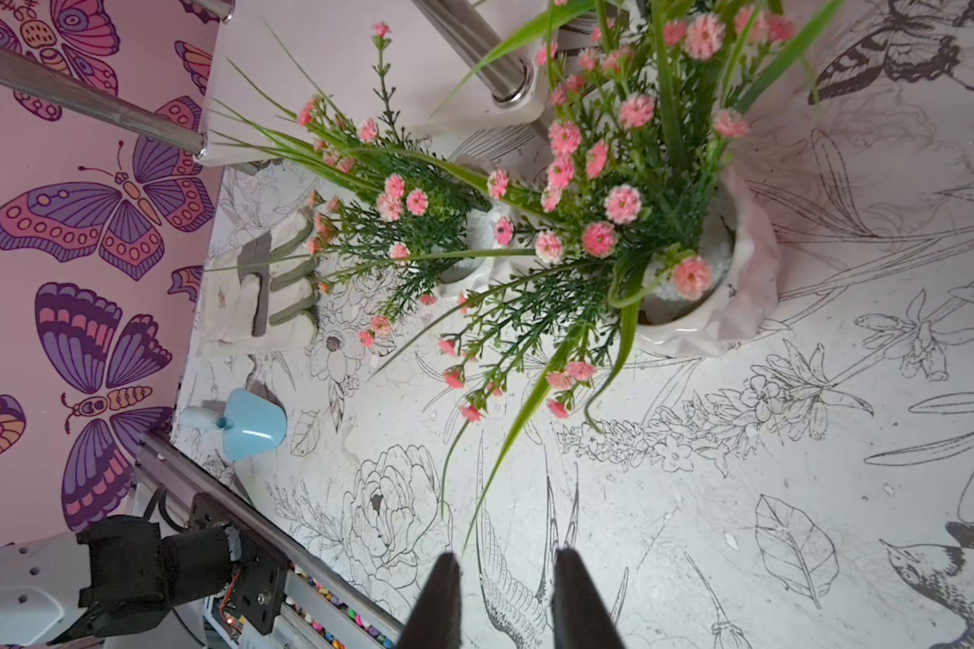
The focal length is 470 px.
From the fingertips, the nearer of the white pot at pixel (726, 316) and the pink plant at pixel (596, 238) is the pink plant.
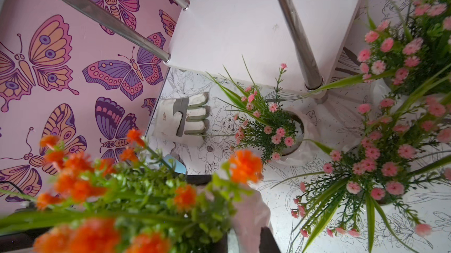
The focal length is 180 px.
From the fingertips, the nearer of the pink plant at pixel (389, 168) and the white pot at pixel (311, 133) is the pink plant.
